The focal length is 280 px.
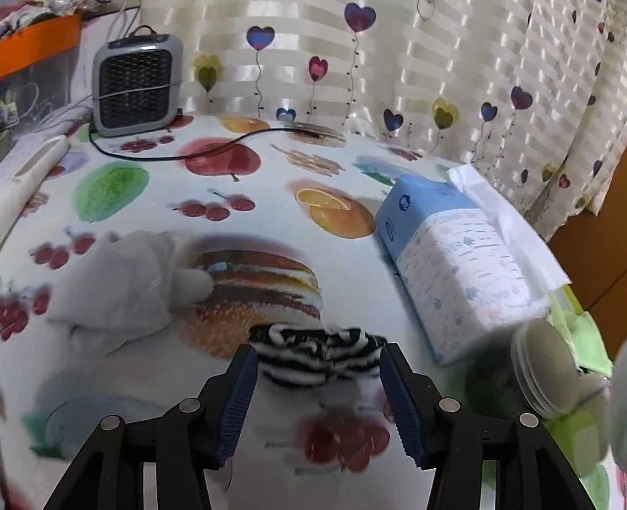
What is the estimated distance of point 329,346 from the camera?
13.0 centimetres

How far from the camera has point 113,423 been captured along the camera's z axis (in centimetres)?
5.8

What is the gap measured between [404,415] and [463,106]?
0.655m

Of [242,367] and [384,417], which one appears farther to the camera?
[384,417]

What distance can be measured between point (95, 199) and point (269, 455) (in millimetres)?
250

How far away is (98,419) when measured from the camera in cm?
9.5

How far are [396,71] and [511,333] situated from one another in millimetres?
520

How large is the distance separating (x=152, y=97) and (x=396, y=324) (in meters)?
0.361

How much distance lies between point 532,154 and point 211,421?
3.032 feet

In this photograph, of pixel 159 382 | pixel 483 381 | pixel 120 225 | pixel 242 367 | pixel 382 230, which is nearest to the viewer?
pixel 242 367

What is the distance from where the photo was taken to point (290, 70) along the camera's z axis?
1.375ft

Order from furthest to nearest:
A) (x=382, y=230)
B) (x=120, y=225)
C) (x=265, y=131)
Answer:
1. (x=265, y=131)
2. (x=382, y=230)
3. (x=120, y=225)

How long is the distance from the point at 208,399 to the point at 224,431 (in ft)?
0.044

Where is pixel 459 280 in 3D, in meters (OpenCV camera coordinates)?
(0.087, 0.014, 0.152)

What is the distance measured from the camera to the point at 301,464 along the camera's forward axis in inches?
4.39

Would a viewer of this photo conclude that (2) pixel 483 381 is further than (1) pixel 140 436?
Yes

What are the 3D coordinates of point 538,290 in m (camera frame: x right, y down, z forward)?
(0.146, 0.020, 0.140)

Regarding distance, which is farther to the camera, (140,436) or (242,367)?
(242,367)

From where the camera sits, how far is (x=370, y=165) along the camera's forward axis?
355 millimetres

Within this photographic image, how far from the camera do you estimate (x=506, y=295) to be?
137 millimetres

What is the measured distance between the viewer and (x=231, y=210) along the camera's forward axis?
0.744ft

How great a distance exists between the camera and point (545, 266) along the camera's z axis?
0.473ft

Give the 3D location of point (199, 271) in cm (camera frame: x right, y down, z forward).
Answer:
(-6.2, 0.8, 14.6)
